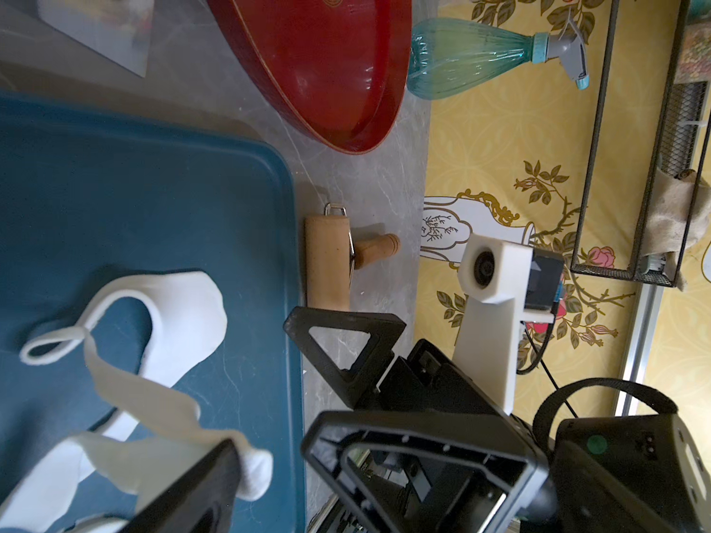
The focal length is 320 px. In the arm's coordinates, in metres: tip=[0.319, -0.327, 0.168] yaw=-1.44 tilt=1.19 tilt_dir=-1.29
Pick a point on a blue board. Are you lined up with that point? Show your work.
Blue board: at (71, 197)
Going straight down, the gripper lands at: (330, 436)
Error right in the picture ≈ 0.012 m (measured parallel to the ground, though from here the point appears left of the landing spot)
Error up in the picture ≈ 0.065 m
Picture right, in the arm's axes = (cos(yaw), sin(yaw)) = (cos(-1.44), sin(-1.44)) = (0.130, -0.991)
Picture up, in the arm's axes = (-sin(yaw), cos(yaw)) = (0.991, 0.130)
Move = error right · picture right + error up · picture up = 0.012 · (0.130, -0.991) + 0.065 · (0.991, 0.130) = (0.066, -0.003) m
New position = tip + move = (0.319, -0.327) + (0.066, -0.003) = (0.385, -0.330) m
Length of the move = √(0.066² + (-0.003)²) = 0.066 m
Lined up (within 0.02 m)? 0.066 ≥ 0.02, so no
